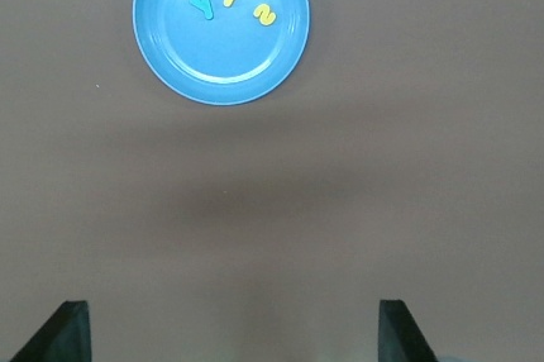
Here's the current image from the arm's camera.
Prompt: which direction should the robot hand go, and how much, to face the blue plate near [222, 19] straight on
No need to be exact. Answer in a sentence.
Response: The in-plane displacement between the gripper axis and the blue plate amounts to 0.04 meters left and 0.15 meters up.

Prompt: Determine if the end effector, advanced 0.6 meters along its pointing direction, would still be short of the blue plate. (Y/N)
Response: N

